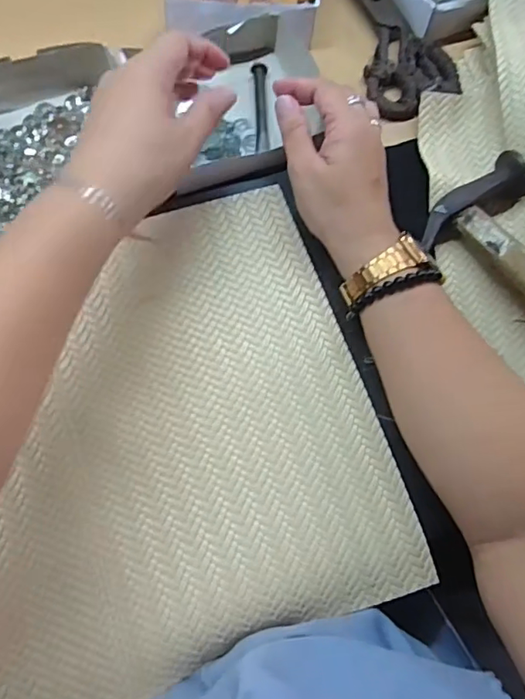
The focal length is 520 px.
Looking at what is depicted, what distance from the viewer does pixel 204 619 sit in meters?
0.32

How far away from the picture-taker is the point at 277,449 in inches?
13.89

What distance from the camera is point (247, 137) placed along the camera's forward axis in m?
0.44

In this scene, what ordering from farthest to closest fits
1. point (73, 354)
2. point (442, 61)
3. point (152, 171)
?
point (442, 61), point (73, 354), point (152, 171)

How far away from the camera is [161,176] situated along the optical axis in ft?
0.98

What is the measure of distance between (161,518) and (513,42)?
1.527 ft

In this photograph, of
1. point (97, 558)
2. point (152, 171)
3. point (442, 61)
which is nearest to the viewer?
point (152, 171)

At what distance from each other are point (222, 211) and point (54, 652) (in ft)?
1.03

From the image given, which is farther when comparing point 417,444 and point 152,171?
point 417,444

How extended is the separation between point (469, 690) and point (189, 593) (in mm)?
166

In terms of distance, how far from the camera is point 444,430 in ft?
1.06

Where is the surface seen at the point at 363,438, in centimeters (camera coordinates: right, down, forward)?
(7.0, 6.2, 35.7)

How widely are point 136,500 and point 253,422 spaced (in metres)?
0.09

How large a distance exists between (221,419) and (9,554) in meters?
0.16

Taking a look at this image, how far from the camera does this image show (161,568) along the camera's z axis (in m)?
0.33

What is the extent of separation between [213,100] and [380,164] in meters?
0.12

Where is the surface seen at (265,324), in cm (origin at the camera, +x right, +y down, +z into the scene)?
(0.2, -1.8, 37.5)

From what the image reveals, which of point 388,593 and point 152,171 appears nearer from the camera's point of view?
point 152,171

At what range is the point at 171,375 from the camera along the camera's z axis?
362 millimetres

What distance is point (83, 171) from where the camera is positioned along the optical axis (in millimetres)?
283

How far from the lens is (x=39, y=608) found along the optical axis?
31.9 centimetres

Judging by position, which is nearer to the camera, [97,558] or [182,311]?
[97,558]

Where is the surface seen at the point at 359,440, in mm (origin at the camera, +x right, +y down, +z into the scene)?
(67, 63, 356)
